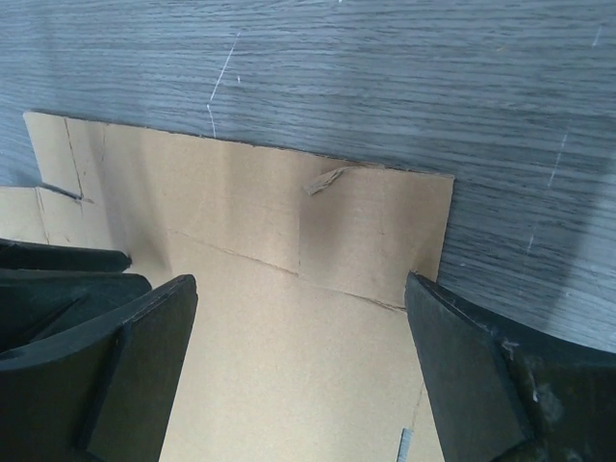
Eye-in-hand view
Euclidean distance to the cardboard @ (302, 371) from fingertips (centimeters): 7.6
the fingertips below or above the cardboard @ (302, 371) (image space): above
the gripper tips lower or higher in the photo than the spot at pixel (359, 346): higher
